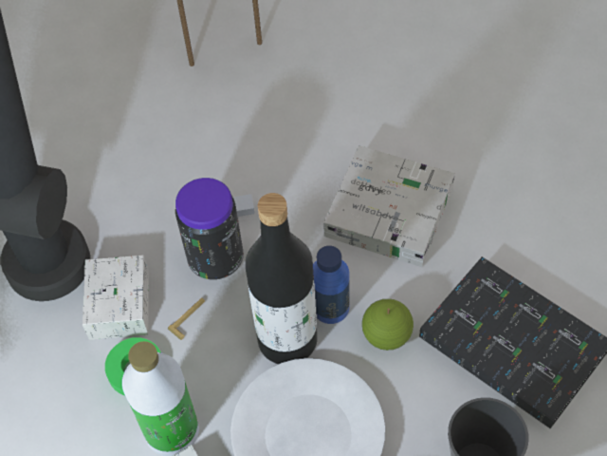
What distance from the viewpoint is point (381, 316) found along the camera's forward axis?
49.71 inches

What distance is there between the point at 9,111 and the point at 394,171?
1.718 feet

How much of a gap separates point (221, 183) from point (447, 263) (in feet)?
1.045

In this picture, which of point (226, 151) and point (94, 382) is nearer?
point (94, 382)

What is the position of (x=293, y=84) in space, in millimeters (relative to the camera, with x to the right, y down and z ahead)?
(-15, -213, 1544)

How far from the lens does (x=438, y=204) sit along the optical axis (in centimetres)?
137.5

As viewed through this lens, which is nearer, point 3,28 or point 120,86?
point 3,28

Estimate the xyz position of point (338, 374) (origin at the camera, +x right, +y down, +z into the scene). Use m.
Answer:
(0.042, 0.179, 1.267)

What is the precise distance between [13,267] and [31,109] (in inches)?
11.61

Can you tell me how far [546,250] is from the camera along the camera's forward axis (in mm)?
1372

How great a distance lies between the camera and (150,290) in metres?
1.362

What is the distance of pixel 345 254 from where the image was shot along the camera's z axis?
4.530ft

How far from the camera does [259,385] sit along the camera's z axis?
1262mm

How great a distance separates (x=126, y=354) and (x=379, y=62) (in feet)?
1.936

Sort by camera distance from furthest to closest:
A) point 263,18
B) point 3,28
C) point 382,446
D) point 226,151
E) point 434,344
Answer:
point 263,18 → point 226,151 → point 434,344 → point 382,446 → point 3,28

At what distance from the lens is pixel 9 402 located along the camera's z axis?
4.213 feet

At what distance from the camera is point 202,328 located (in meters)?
1.329
